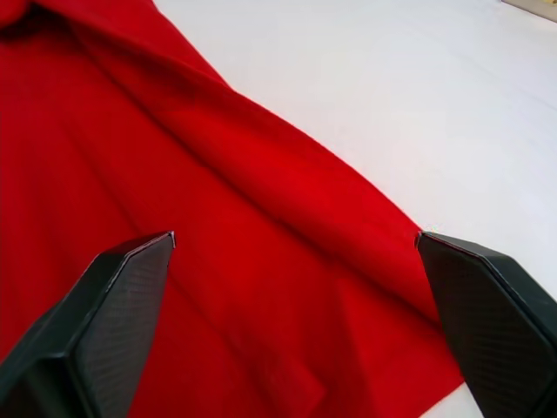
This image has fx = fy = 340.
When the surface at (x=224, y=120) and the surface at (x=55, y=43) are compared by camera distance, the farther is the surface at (x=55, y=43).
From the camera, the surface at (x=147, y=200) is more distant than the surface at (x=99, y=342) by 4 inches.
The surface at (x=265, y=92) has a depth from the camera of 9 inches.
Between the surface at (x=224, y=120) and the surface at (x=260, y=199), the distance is 2 inches.
